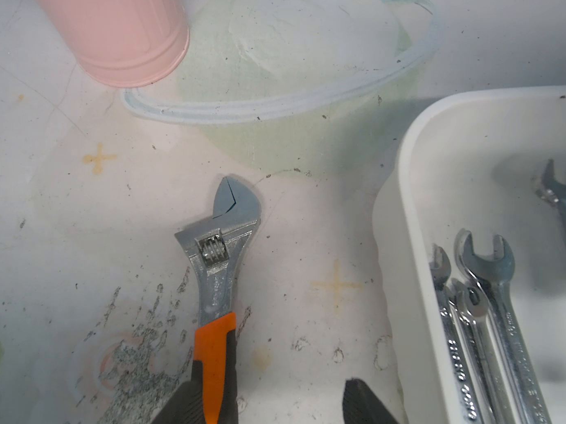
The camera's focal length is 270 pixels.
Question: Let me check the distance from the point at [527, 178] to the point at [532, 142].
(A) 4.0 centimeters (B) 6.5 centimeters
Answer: A

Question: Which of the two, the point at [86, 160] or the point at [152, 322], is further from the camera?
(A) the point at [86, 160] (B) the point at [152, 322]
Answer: A

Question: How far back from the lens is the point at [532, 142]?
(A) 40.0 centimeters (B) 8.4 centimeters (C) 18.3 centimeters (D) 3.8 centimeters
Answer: C

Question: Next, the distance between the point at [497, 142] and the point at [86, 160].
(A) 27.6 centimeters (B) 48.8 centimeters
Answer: A

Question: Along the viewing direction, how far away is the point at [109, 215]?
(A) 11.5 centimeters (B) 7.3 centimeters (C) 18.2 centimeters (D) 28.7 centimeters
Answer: C

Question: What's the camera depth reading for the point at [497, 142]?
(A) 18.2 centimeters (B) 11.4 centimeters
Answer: A

